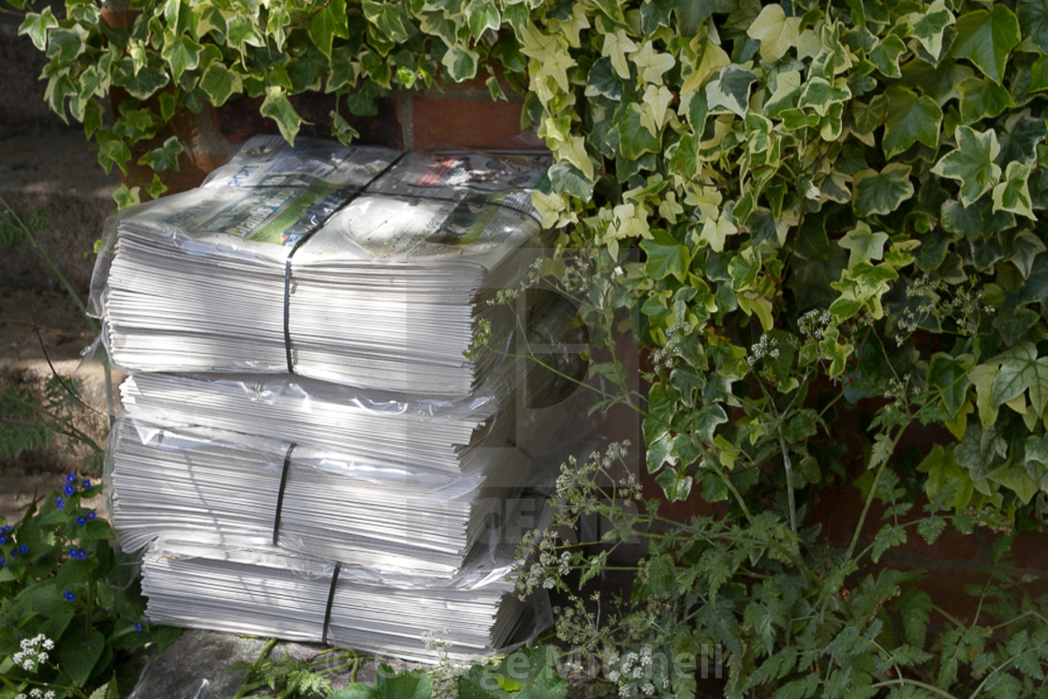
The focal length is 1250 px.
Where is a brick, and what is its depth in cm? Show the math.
Position in the image: (315, 115)
Edges: (214, 115), (398, 124)
Size in the image = √((398 − 214)² + (124 − 115)²) = 184 px
True size ≈ 20.5 cm
Distance from the camera = focal length × true size / size in the image = 1250 × 20.5 / 184 = 139.3 cm
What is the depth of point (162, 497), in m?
1.290
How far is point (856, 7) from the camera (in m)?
0.998
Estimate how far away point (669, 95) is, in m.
1.089
